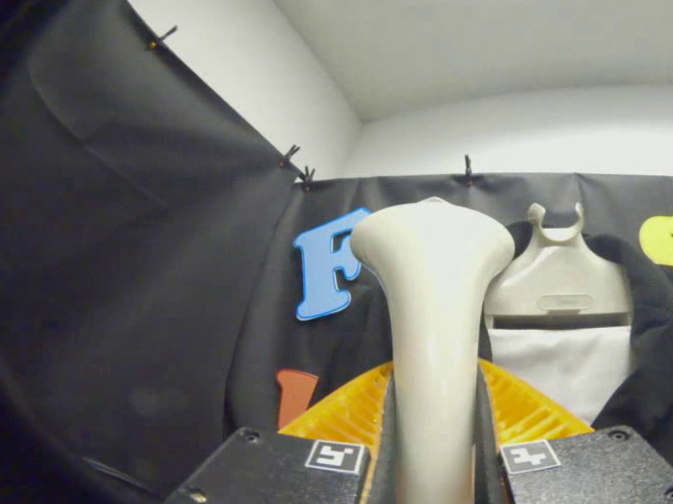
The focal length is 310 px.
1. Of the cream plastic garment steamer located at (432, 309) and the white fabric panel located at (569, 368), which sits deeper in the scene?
The white fabric panel
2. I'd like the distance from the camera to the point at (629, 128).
Around 96.4 centimetres
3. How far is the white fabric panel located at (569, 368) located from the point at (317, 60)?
Around 264.6 centimetres
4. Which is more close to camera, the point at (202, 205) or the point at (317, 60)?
The point at (202, 205)
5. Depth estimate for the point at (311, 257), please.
Around 93.6 centimetres
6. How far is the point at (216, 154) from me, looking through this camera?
Around 87.9 centimetres
